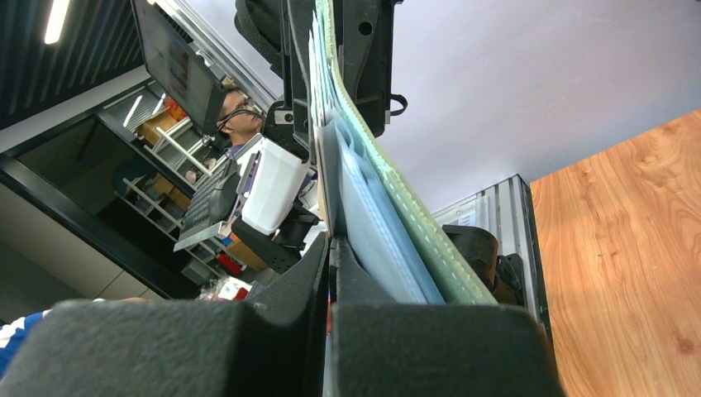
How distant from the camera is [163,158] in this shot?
4.083 metres

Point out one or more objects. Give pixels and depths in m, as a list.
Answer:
- holder [397, 206]: 0.091 m

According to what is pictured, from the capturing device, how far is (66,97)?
11.675ft

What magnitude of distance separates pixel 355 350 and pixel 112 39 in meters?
4.425

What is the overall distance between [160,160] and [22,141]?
1183mm

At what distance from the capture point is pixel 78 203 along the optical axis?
12.060 feet

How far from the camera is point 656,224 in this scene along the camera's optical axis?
42.3 cm

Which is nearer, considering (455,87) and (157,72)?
(455,87)

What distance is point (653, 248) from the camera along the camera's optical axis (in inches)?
15.96

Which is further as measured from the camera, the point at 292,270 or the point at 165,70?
the point at 165,70

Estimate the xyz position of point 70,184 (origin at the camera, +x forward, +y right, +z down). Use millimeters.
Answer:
(3746, -2944, -122)

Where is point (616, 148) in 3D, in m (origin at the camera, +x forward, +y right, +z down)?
(0.555, 0.424, -0.075)

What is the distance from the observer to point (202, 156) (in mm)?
4137

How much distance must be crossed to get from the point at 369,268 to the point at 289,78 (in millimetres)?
181

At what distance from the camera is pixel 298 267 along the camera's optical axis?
0.343ft

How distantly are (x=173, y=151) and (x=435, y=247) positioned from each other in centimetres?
447.9

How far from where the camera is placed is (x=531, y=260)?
20.50 inches

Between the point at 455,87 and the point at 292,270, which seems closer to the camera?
the point at 292,270
